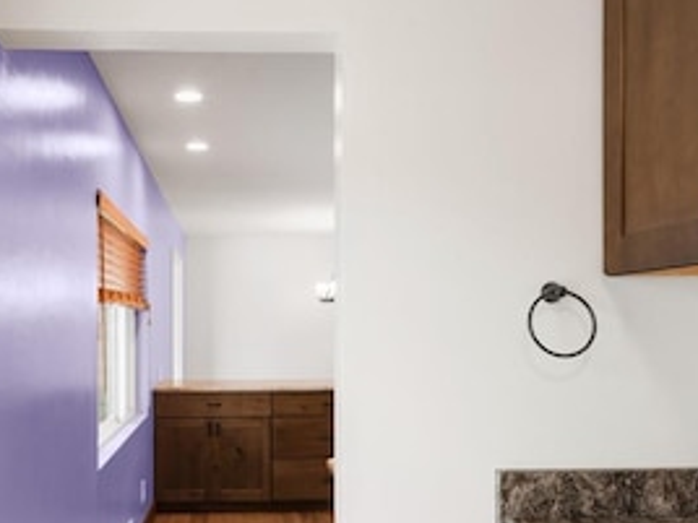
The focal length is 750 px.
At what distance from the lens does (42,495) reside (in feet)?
6.59

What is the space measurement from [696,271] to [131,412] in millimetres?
3687

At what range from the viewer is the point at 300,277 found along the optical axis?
7.29 m

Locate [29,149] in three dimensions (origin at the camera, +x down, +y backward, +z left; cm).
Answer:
(-30, -195, 86)

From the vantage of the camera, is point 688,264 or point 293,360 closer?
point 688,264

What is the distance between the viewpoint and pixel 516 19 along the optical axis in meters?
1.77

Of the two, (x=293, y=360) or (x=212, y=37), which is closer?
(x=212, y=37)

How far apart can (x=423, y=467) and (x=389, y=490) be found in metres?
0.09

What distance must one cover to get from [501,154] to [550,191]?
5.4 inches

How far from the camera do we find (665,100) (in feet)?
5.12

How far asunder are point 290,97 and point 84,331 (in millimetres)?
1323

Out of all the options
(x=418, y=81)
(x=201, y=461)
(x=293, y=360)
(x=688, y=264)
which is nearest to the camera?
(x=688, y=264)

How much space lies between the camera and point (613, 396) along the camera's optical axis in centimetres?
174

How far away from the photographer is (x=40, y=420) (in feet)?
6.60

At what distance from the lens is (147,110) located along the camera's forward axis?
342cm

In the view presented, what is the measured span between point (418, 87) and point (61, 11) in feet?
2.64

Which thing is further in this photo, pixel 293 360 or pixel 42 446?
pixel 293 360

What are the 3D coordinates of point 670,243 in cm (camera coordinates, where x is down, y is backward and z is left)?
(-3, -151, -60)

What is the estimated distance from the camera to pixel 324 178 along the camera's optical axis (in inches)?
193

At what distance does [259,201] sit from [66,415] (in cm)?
345

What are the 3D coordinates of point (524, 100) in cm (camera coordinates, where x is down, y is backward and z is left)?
(-35, -176, -38)

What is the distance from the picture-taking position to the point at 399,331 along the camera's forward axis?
168 centimetres

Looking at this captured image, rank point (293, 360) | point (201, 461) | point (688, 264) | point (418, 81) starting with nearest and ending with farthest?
point (688, 264) < point (418, 81) < point (201, 461) < point (293, 360)
